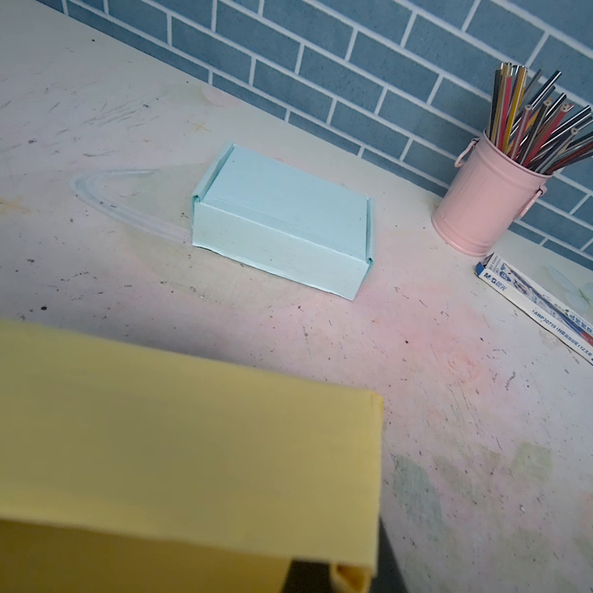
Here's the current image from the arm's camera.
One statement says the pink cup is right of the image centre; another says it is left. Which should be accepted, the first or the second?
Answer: The first.
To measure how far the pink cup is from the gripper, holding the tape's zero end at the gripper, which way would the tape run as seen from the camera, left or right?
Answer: Right.
